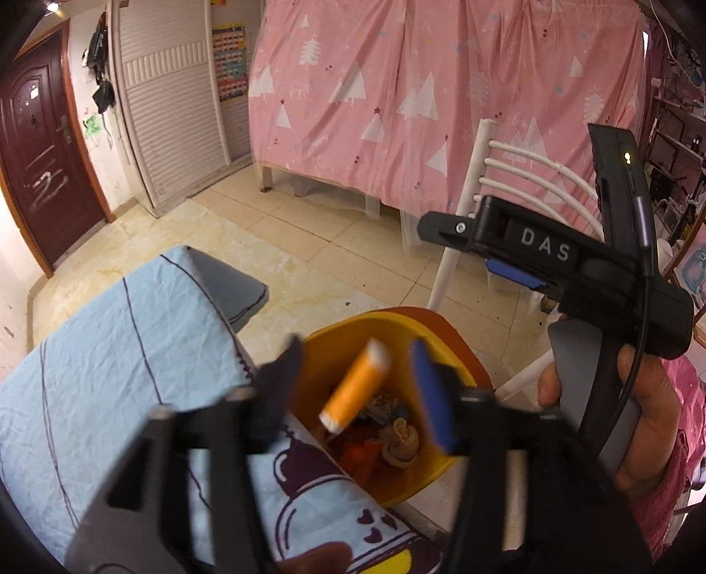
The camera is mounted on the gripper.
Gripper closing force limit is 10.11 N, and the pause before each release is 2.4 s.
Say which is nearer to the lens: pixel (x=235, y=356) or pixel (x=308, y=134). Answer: It's pixel (x=235, y=356).
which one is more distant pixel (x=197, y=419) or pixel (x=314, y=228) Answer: Pixel (x=314, y=228) is the more distant one.
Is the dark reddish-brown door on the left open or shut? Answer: The dark reddish-brown door is shut.
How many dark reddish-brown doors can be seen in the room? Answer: One
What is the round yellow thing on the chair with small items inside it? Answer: It is a yellow basin, or tub, holding small items.
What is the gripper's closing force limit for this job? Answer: The gripper's closing force limit is 10.11 N.
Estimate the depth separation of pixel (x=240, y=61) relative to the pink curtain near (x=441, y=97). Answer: Something like 0.624 metres.
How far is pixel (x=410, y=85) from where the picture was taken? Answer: Its depth is about 0.961 metres.
